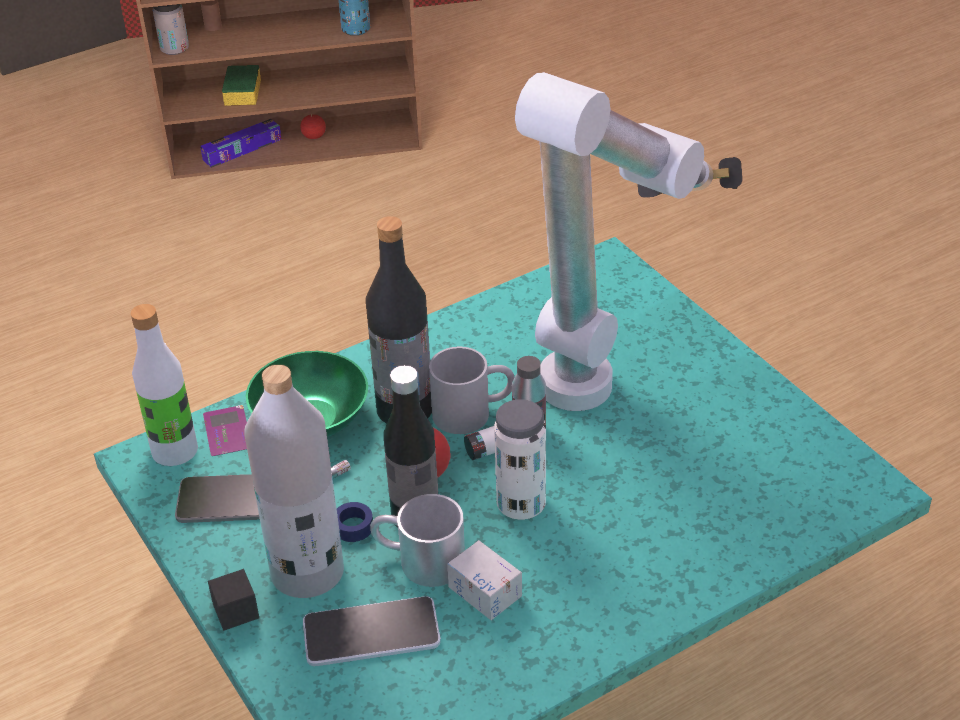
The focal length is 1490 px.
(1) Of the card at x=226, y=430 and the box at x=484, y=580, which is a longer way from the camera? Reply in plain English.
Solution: Measured from the camera, the farther of the card at x=226, y=430 and the box at x=484, y=580 is the card.
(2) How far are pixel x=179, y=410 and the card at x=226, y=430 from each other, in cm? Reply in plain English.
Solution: The actual distance between pixel x=179, y=410 and the card at x=226, y=430 is close to 11 cm.
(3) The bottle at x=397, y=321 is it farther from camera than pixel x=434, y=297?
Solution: no
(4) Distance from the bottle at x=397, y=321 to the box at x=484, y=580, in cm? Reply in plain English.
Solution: The distance separating the box at x=484, y=580 and the bottle at x=397, y=321 is roughly 35 cm.
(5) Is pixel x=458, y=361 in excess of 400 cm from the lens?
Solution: no
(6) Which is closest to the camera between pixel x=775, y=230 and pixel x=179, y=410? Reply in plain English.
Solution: Of pixel x=179, y=410 and pixel x=775, y=230, the one nearer the lens is pixel x=179, y=410.
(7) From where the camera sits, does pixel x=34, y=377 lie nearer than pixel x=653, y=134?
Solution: no
